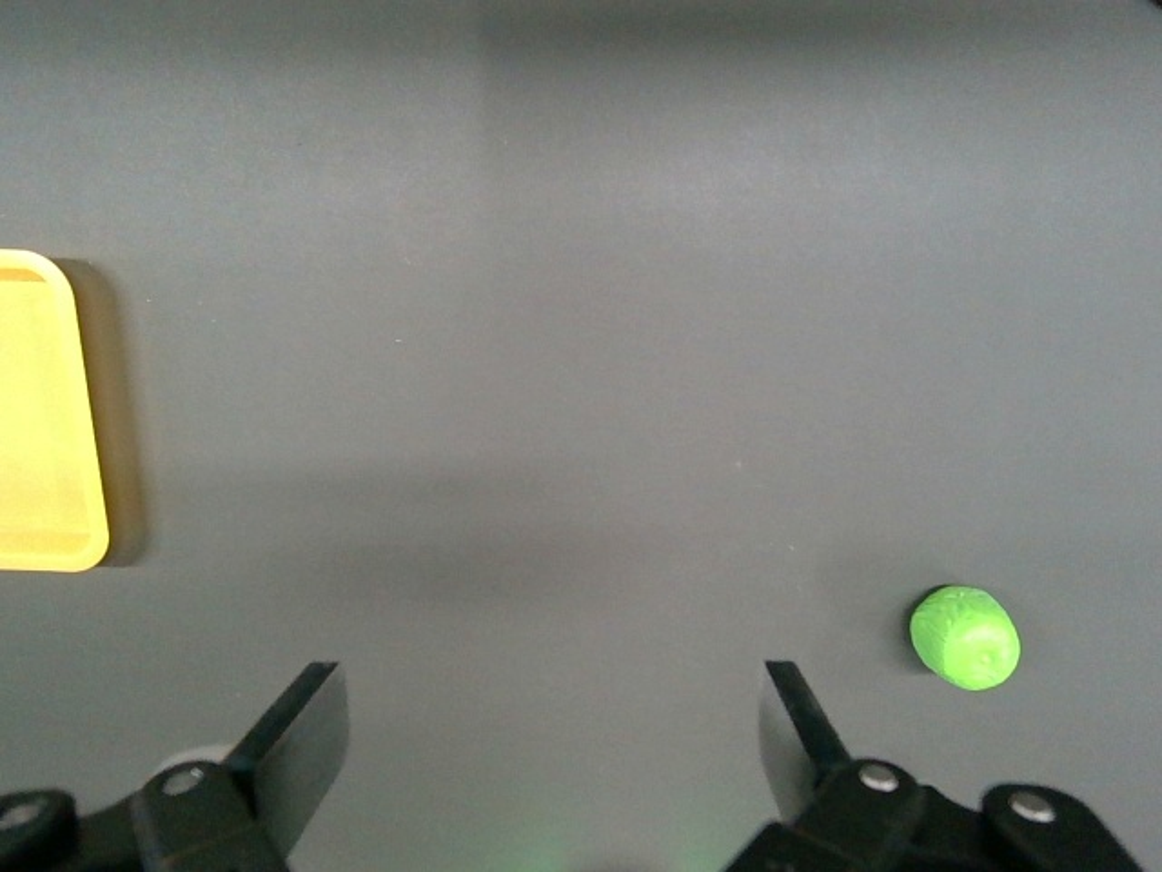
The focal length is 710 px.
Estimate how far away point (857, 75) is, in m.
0.506
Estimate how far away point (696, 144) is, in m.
0.521
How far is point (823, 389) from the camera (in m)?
0.558
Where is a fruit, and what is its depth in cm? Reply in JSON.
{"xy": [965, 636], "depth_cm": 53.5}
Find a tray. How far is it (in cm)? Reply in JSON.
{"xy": [82, 527], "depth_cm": 60.9}
